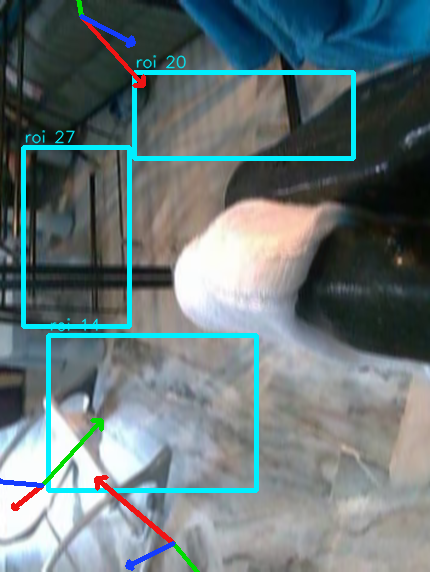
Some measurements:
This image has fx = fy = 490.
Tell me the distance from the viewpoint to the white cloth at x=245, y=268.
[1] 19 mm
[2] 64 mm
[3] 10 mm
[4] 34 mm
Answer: [2]
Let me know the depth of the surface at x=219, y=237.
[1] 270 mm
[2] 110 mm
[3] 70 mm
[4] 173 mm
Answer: [3]
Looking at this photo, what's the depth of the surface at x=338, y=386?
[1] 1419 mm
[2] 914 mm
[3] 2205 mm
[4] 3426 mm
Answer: [2]
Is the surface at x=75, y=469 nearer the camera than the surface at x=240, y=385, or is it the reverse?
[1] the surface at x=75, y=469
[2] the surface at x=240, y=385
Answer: [2]
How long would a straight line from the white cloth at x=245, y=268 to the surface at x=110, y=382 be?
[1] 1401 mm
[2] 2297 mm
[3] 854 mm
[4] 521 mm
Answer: [1]
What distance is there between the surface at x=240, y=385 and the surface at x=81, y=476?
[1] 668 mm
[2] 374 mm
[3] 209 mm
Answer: [1]
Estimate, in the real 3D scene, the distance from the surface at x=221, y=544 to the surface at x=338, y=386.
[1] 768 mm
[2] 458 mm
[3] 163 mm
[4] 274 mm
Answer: [2]
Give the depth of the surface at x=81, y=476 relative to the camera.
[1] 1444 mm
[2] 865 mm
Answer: [1]
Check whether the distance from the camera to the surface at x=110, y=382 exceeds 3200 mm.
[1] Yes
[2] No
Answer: [2]
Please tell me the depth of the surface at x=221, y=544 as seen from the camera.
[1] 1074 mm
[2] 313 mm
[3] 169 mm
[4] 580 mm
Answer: [1]
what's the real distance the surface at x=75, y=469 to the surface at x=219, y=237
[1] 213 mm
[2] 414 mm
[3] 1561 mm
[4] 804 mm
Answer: [3]
